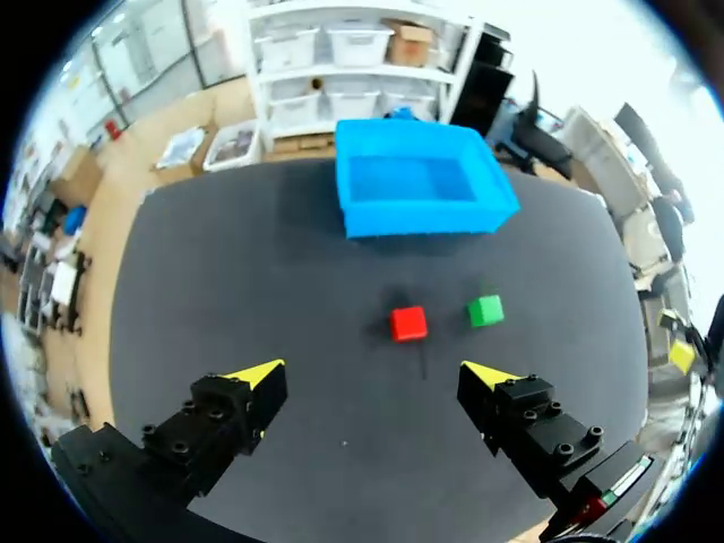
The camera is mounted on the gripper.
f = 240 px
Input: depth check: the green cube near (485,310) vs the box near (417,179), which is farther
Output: Ranking the green cube near (485,310) and the box near (417,179) by depth, the farther comes out as the box.
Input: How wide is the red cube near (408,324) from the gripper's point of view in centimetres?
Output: For the red cube near (408,324), the width is 4 centimeters.
